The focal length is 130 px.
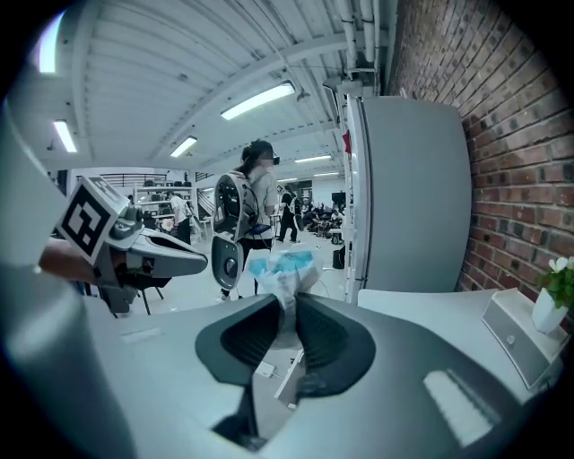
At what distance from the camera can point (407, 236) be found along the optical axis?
17.60 inches

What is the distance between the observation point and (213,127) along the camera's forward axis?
7.690 feet

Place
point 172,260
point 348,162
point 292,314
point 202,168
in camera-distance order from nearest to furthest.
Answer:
1. point 292,314
2. point 172,260
3. point 348,162
4. point 202,168

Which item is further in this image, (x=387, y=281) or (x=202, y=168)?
(x=202, y=168)

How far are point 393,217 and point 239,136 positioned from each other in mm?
3804

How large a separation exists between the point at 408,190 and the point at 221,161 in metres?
4.828

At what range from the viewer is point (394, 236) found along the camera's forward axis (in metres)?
0.471

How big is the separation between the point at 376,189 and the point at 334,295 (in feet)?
4.333

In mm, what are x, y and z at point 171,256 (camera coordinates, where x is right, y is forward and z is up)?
(-134, 123, -33)

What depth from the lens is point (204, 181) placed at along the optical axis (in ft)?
13.656

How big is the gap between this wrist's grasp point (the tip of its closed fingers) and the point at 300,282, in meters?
0.017

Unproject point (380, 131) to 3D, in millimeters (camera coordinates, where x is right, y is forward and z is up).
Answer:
(364, 414, 386)

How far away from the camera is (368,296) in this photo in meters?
0.368

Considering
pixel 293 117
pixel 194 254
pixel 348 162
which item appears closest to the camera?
pixel 194 254

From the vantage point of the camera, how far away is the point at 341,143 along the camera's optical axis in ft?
12.063

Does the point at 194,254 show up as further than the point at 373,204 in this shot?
No

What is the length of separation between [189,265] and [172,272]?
0.023 metres

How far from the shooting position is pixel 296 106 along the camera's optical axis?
204.3 cm

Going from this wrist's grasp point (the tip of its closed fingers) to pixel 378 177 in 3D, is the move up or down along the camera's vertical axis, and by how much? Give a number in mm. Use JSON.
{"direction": "up", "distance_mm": 248}

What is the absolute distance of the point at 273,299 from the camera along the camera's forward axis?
94 mm

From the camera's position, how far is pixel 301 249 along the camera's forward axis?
4.47 inches

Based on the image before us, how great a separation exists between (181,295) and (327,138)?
464.1 cm

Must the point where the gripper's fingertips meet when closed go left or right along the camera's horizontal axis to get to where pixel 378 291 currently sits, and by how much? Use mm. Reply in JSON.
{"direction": "right", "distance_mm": 298}

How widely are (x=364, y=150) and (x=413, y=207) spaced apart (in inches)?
11.75

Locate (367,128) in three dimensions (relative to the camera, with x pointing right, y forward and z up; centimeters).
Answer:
(31.3, 43.2, 40.1)

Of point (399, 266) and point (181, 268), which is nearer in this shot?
point (181, 268)

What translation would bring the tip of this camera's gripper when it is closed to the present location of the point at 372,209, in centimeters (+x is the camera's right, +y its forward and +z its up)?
(33.8, 38.5, 12.6)
